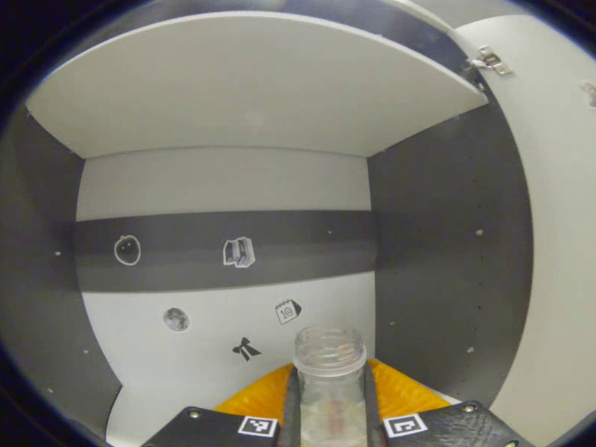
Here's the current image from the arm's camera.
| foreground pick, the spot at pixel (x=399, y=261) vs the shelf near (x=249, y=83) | the shelf near (x=249, y=83) |
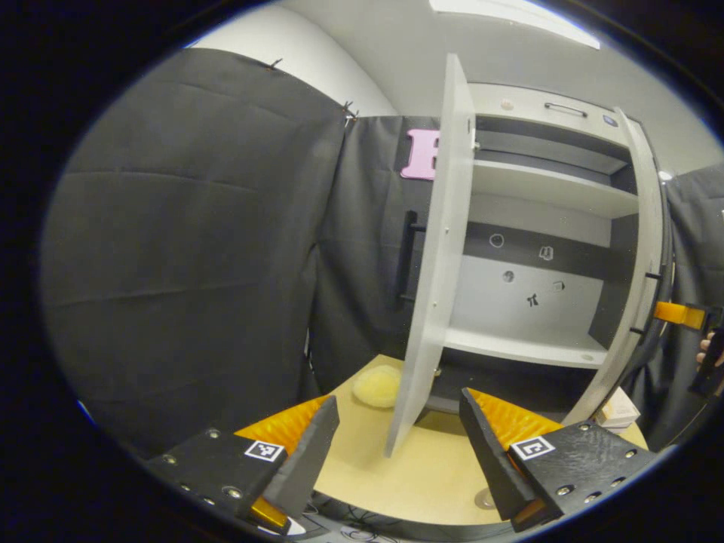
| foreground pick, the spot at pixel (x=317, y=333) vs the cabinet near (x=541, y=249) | the cabinet near (x=541, y=249) |
